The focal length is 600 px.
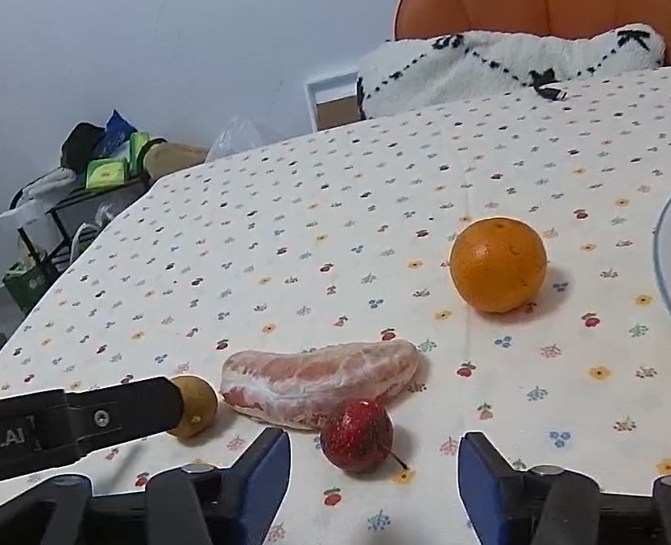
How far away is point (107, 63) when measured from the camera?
1.800 meters

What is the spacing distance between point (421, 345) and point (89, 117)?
6.468 feet

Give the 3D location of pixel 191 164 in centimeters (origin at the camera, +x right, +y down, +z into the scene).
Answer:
(-43.7, -32.7, 177.0)

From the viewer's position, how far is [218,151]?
164.2 cm

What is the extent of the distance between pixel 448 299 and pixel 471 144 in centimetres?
19.0

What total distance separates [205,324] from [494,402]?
6.75 inches

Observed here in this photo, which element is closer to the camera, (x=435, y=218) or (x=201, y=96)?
(x=435, y=218)

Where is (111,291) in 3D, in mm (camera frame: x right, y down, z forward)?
(-156, 12, 400)

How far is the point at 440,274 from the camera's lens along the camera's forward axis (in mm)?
292

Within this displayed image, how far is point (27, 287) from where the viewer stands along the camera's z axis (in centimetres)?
206.3

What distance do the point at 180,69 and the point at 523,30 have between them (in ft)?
4.027

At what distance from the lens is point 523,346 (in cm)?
23.0

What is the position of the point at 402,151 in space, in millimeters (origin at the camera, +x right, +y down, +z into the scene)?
(50, -92, 449)

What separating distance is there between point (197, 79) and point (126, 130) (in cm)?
30.1

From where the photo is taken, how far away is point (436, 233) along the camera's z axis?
1.071ft

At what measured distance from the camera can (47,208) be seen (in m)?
1.912

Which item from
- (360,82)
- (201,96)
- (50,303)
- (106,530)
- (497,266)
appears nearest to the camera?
(106,530)

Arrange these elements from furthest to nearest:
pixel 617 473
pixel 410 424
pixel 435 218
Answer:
pixel 435 218
pixel 410 424
pixel 617 473

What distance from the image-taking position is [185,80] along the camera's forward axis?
70.82 inches

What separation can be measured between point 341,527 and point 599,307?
0.450 feet

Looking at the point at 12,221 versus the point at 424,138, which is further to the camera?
the point at 12,221

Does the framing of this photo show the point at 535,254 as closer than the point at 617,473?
No

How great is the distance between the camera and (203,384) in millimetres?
246
